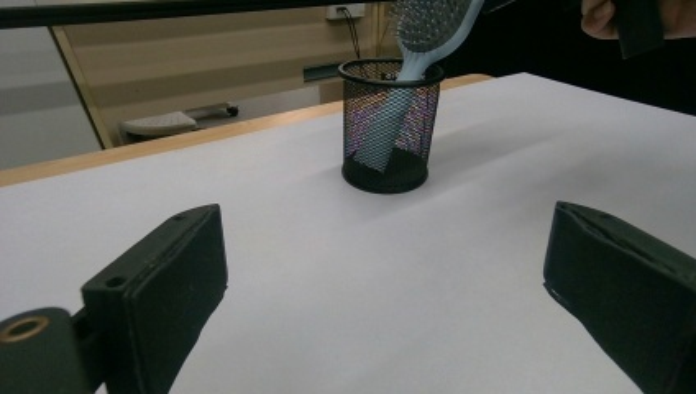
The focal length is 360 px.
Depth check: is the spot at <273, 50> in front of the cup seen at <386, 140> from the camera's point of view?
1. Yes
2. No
2.
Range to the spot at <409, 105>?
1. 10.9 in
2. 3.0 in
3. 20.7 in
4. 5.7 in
1.
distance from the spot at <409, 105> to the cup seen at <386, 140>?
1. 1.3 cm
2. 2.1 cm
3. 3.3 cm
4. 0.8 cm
3.
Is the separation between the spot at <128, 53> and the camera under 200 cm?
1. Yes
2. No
1.
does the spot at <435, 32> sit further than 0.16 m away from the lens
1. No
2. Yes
2.
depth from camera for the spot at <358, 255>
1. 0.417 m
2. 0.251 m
2.
